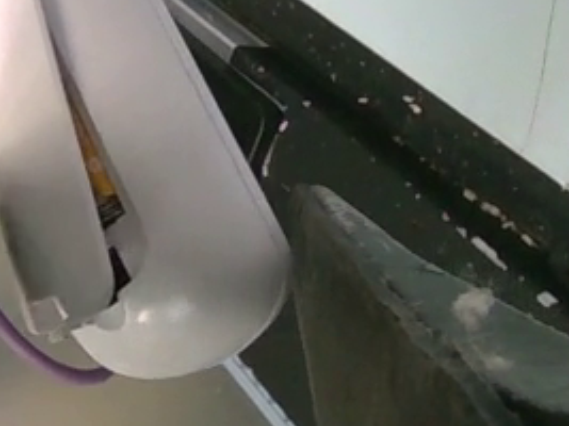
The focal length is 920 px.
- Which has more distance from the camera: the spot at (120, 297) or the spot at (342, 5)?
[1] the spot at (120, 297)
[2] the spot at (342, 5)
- [2] the spot at (342, 5)
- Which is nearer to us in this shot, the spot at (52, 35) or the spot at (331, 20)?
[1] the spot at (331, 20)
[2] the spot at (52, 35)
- [2] the spot at (52, 35)
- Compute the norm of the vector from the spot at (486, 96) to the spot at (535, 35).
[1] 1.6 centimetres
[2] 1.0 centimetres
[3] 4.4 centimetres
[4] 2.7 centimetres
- [4] 2.7 centimetres
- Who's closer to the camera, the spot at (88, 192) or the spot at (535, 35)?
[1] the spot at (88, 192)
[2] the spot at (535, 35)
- [1] the spot at (88, 192)
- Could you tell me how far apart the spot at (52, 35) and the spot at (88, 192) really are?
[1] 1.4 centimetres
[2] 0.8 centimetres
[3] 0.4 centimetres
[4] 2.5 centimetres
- [4] 2.5 centimetres
